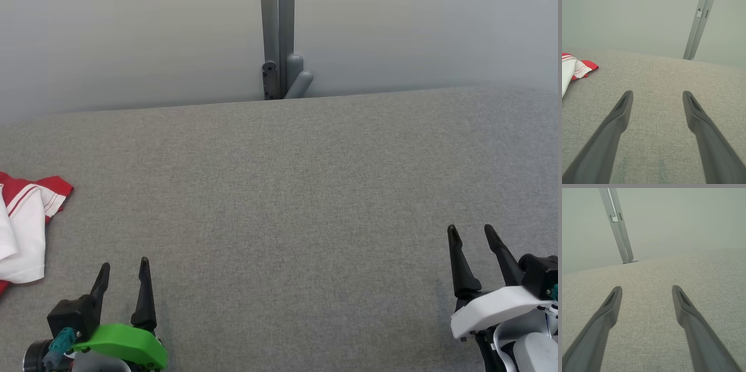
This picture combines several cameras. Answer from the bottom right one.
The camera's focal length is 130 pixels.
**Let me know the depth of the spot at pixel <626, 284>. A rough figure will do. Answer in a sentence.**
Measured from the camera, the spot at pixel <626, 284> is 13 inches away.

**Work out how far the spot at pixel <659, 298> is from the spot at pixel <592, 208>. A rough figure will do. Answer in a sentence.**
A straight line from the spot at pixel <659, 298> to the spot at pixel <592, 208> would be 23 inches long.

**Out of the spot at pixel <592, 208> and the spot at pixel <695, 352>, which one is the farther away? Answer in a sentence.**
Out of the spot at pixel <592, 208> and the spot at pixel <695, 352>, the one further from the camera is the spot at pixel <592, 208>.

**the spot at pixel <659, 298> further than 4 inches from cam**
yes

